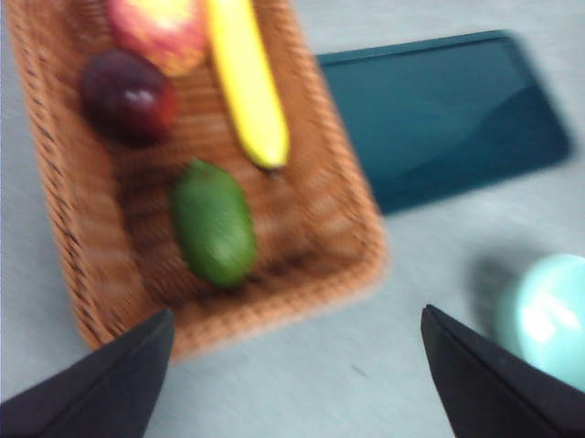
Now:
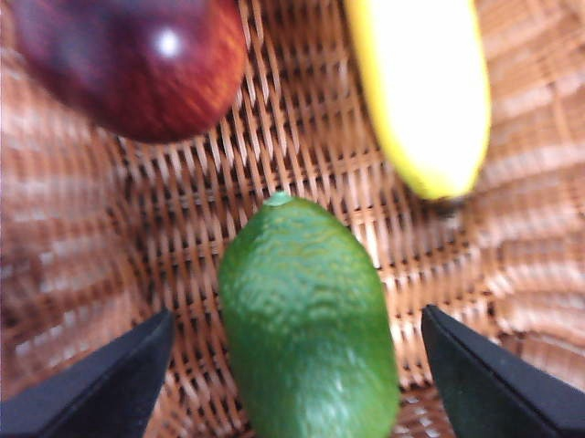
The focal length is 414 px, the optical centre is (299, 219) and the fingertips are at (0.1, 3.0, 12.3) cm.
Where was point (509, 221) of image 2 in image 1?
[303, 181]
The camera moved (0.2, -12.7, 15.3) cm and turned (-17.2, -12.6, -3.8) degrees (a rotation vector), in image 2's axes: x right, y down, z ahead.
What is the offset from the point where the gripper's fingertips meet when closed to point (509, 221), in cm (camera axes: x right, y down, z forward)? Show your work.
In image 1: (303, 181)
Lens distortion: small
Corrected for the turn = (303, 181) rotated by (17.2, 12.6, 3.8) degrees = (408, 48)
Parallax in y = 48 − 221 = -173 px
Pixels from centre = 48 − 219 = -171 px
Depth = (focal length × move down − pixels from centre × move ahead) / parallax = (414 × (-12.7) − (-171) × 15.3) / (-173) = (-5257.8 − (-2616.3)) / (-173) = -2641.5 / (-173) = 15.3 cm
Right of the camera = (x − centre x) × depth / focal length = (509 − 299) × 15.3 / 414 = 7.8 cm
Down from the camera = (y − centre y) × depth / focal length = (221 − 219) × 15.3 / 414 = 0.1 cm
Offset = (right, down, depth) − fingertips = (7.8, 0.1, 15.3) − (0.1, 3.0, 12.3) = (7.7, -2.9, 3.0) cm
Between the fingers? no
